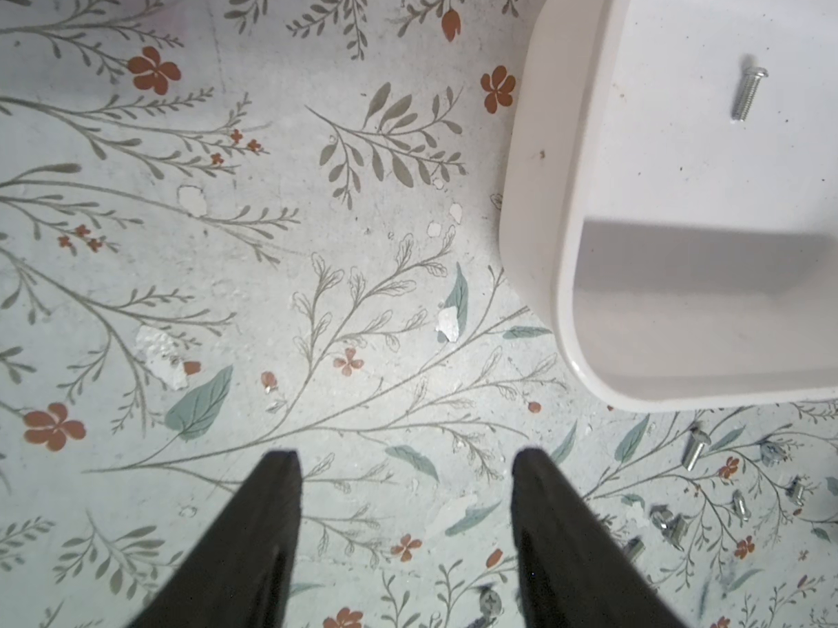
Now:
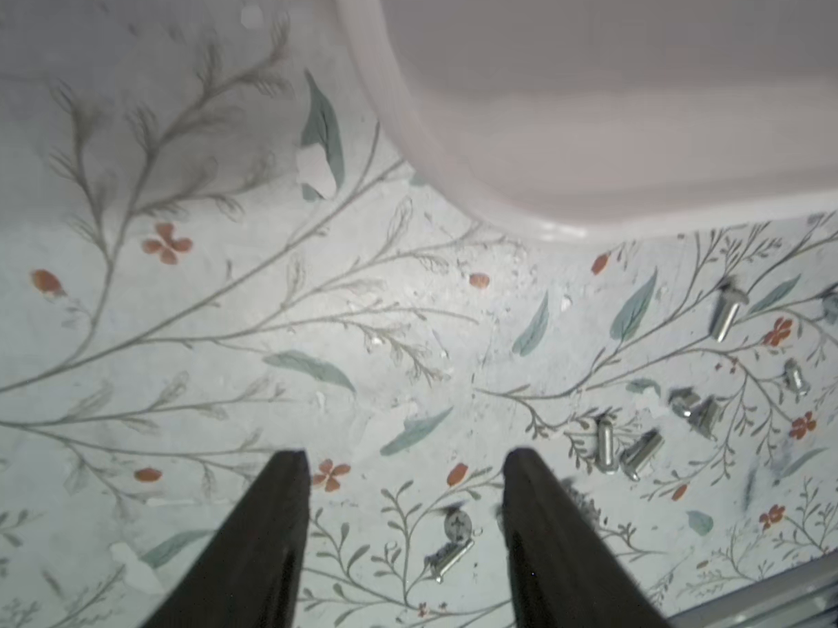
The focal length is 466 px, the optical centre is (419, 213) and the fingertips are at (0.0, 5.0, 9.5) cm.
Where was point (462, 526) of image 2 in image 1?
[494, 603]
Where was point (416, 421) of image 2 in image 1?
[474, 510]
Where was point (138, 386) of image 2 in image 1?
[300, 461]
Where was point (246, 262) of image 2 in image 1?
[392, 379]
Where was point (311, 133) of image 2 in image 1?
[451, 300]
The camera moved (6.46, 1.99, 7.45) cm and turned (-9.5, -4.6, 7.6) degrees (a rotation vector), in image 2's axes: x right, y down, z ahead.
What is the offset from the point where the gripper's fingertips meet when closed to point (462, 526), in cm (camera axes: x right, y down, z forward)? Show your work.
In image 1: (494, 603)
Lens distortion: small
Corrected for the turn = (494, 603) rotated by (9.5, 4.6, -7.6) degrees = (564, 479)
Shift in x = 564 - 462 = 102 px
Pixels from centre = 564 - 419 = 145 px
Depth = (focal length * move right - pixels from centre * move ahead) / shift = (466 * 6.46 - 145 * 7.45) / 102 = (3010.36 - 1080.25) / 102 = 1930.11 / 102 = 18.9 cm
Right of the camera ~ 1.8 cm
Down from the camera ~ 11.9 cm
From the fingertips = (right, down, depth) - fingertips = (1.8, 11.9, 18.9) - (0.0, 5.0, 9.5) = (1.8, 6.9, 9.4) cm
Between the fingers? no
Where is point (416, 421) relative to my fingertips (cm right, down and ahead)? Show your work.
In image 1: (474, 510)
Lens distortion: small
Corrected for the turn = (474, 510) rotated by (9.5, 4.6, -7.6) degrees = (538, 403)
Shift in x = 538 - 416 = 122 px
Pixels from centre = 538 - 419 = 119 px
Depth = (focal length * move right - pixels from centre * move ahead) / shift = (466 * 6.46 - 119 * 7.45) / 122 = (3010.36 - 886.55) / 122 = 2123.81 / 122 = 17.4 cm
Right of the camera ~ -0.1 cm
Down from the camera ~ 7.3 cm
From the fingertips = (right, down, depth) - fingertips = (-0.1, 7.3, 17.4) - (0.0, 5.0, 9.5) = (-0.1, 2.3, 7.9) cm
Between the fingers? no
